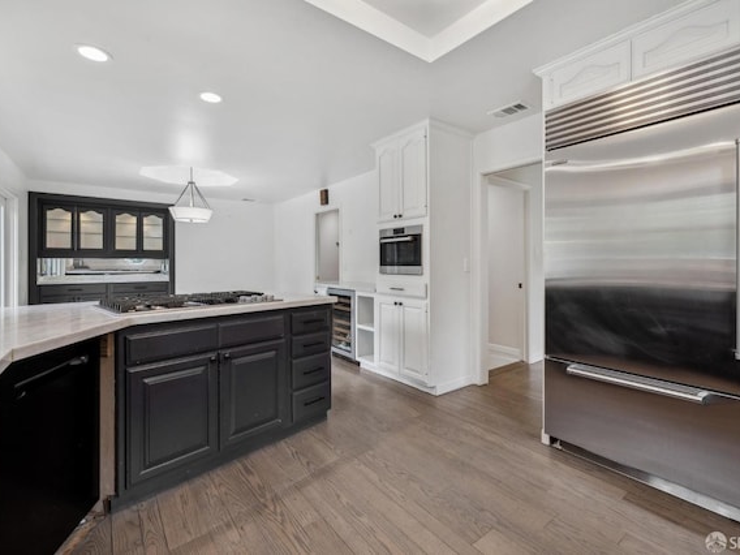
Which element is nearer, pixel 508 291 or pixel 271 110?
pixel 271 110

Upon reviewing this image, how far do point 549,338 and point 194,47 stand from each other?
108 inches

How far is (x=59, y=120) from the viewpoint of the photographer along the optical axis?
3181 millimetres

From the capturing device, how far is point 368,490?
1.93 meters

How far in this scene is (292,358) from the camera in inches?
97.1

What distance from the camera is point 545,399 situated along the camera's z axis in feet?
7.75

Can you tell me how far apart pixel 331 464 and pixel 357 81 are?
249 centimetres

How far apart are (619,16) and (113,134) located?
407 cm

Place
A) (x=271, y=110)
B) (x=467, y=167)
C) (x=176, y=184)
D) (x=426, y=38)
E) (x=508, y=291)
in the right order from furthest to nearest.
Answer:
1. (x=176, y=184)
2. (x=508, y=291)
3. (x=467, y=167)
4. (x=271, y=110)
5. (x=426, y=38)

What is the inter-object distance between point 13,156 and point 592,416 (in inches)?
241

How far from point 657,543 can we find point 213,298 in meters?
2.54

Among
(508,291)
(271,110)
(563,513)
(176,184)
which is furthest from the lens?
(176,184)

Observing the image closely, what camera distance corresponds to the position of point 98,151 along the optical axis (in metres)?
4.02

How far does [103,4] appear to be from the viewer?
178 centimetres

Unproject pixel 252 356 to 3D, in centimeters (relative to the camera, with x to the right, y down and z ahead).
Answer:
(-71, 48, 223)

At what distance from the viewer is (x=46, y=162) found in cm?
442

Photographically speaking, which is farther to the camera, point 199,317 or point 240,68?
point 240,68

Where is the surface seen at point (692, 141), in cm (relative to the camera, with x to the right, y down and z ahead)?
(154, -65, 171)

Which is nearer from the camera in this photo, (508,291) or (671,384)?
(671,384)

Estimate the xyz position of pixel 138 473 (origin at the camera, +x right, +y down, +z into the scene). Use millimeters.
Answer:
(-1135, 964, 1819)

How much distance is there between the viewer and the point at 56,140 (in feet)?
12.0

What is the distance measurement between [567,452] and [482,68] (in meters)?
2.51

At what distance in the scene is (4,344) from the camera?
4.01 feet
